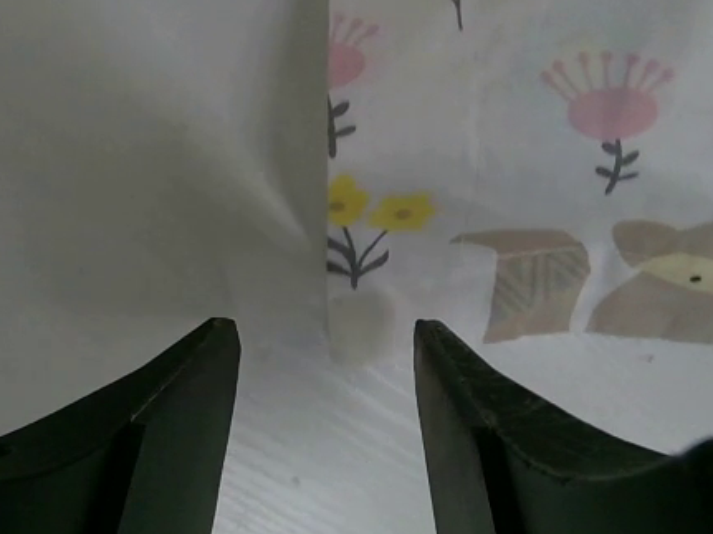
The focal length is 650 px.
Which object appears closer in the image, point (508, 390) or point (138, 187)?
point (508, 390)

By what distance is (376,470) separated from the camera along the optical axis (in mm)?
175

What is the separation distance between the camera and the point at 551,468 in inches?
2.39

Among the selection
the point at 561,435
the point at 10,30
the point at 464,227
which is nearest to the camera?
the point at 561,435

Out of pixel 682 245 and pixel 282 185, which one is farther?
pixel 682 245

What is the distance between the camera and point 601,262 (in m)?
0.17

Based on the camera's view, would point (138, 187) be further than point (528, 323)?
No

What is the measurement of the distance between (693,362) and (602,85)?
86mm

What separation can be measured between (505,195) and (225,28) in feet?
0.25

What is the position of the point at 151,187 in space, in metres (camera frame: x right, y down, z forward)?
(-0.046, -0.018, 0.143)

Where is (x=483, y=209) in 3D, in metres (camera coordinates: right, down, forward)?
(0.031, -0.014, 0.160)

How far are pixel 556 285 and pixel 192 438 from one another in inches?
4.06

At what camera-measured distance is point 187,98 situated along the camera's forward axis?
0.458 feet

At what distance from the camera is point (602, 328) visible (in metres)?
0.18

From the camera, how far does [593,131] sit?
160 millimetres

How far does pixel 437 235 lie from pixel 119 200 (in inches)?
2.94

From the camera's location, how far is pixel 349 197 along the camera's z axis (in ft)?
0.50

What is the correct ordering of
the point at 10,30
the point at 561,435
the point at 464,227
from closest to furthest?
the point at 561,435 < the point at 10,30 < the point at 464,227

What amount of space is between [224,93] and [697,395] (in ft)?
0.51

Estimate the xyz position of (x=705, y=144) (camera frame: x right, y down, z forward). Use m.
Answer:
(0.090, -0.032, 0.167)

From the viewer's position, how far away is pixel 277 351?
16.0cm

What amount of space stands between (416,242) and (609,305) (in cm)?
5.8

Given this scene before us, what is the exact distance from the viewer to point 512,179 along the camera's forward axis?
0.523ft
